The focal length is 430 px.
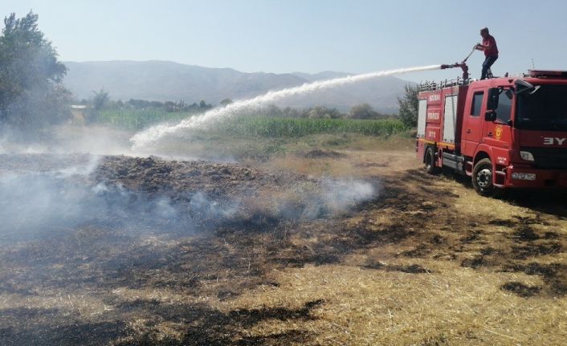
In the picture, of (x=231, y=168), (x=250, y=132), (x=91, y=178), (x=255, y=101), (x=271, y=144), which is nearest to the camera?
(x=91, y=178)

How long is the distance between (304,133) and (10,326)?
29236 mm

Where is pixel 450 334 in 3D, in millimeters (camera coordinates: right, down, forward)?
(1764, 1701, 4551)

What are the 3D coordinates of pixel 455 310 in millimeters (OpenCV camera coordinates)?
(2050, 1635, 5141)

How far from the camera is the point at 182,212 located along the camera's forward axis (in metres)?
8.79

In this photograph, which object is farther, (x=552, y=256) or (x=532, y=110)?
(x=532, y=110)

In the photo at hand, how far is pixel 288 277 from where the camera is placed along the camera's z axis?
626 centimetres

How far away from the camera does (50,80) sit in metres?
24.6

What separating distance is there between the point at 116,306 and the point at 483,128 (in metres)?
9.61

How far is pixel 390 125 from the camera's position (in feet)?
112

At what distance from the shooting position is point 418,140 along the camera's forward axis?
1697 centimetres

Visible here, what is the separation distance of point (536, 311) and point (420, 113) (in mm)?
12490

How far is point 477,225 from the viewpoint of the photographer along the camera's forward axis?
893 cm

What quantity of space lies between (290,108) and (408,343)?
5347 centimetres

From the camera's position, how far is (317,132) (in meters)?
33.6

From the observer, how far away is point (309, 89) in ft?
52.4

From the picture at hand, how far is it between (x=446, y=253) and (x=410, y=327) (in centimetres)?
307

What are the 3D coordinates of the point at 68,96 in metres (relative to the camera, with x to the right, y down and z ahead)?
(-12.43, -4.42, 25.00)

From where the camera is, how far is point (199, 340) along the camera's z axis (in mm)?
4402

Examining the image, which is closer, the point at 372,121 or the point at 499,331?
the point at 499,331

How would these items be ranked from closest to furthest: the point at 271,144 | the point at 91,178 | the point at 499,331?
the point at 499,331, the point at 91,178, the point at 271,144

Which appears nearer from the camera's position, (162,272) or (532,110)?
(162,272)

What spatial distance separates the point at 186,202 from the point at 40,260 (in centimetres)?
314
